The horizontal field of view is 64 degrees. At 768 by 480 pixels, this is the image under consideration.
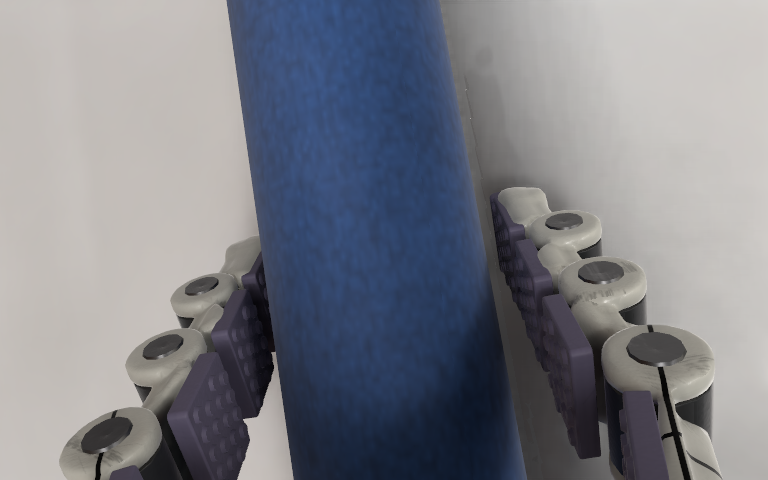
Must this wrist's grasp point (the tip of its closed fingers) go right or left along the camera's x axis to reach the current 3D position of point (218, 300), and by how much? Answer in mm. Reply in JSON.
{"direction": "left", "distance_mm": 37}

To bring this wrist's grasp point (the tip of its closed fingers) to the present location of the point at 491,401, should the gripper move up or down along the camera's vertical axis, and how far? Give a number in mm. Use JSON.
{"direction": "down", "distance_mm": 20}

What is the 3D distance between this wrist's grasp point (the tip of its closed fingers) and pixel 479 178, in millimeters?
50

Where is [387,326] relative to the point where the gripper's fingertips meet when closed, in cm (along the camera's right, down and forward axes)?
(-0.1, 0.5, -4.1)

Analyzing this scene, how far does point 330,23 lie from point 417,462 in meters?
0.08

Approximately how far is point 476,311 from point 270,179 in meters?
0.05

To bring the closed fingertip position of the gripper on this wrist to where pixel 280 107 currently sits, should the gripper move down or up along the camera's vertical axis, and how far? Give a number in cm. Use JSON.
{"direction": "up", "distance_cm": 3.6}

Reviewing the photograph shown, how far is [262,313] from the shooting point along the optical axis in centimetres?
14.7

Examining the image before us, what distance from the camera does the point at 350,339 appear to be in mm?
109

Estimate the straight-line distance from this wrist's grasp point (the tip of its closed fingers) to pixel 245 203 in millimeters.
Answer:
87

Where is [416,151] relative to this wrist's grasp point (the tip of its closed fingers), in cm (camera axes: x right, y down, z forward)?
(0.5, -2.7, -3.4)

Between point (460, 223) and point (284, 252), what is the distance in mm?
34

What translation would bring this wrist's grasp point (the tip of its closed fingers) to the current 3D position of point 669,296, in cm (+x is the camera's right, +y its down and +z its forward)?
(7.2, 0.4, 0.9)

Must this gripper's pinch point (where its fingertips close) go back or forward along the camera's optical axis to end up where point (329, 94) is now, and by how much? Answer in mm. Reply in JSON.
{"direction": "back", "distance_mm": 35}

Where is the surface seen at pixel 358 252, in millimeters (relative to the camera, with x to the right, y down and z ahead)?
(-5, 2, 110)

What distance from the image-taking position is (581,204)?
16.9 cm

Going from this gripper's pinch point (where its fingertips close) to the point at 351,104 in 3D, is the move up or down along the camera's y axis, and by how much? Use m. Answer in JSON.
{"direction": "up", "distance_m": 0.035}

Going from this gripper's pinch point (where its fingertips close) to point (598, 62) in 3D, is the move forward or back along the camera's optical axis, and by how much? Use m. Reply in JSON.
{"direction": "forward", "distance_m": 0.019}

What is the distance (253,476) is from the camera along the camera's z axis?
212 mm

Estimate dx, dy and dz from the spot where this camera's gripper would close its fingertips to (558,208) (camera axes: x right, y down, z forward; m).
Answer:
(0.047, -0.019, 0.022)
